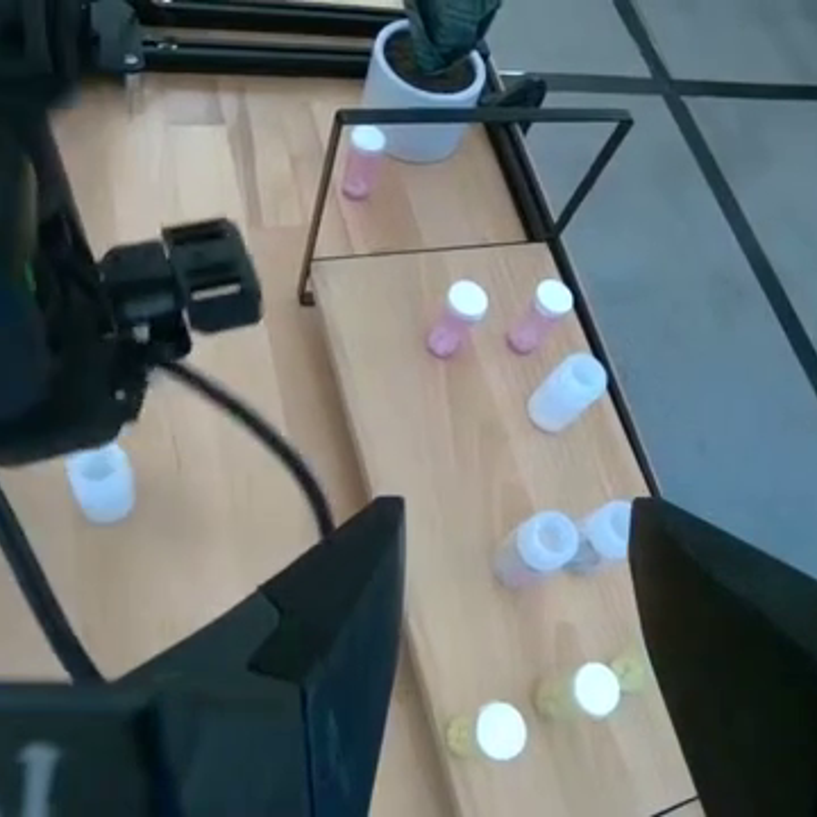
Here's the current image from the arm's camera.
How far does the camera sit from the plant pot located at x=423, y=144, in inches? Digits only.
25.1
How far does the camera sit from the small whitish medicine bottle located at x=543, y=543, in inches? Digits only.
16.4
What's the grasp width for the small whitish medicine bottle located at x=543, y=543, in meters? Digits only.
0.032
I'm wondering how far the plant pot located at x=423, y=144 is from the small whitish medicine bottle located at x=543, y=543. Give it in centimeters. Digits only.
38.4
